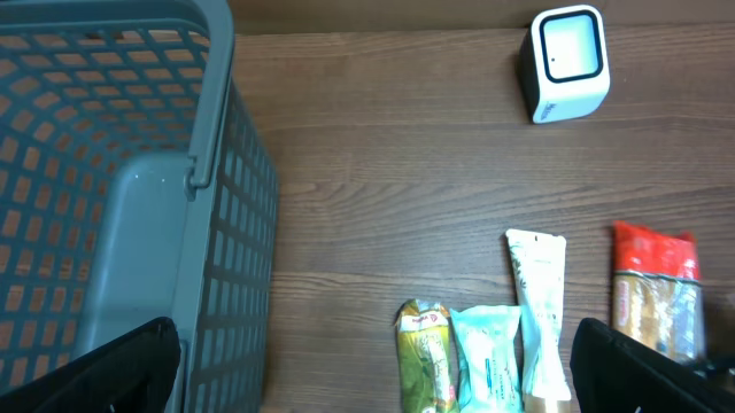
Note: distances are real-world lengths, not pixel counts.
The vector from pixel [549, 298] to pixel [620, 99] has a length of thirty-two centimetres.
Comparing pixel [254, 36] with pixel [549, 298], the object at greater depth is pixel [254, 36].
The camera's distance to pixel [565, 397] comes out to thirty-eight centimetres.
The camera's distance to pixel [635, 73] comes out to fifty-three centimetres.
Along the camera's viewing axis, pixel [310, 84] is fifty-seven centimetres out.
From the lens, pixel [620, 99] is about fifty-two centimetres away.
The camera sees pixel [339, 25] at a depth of fifty-eight centimetres.
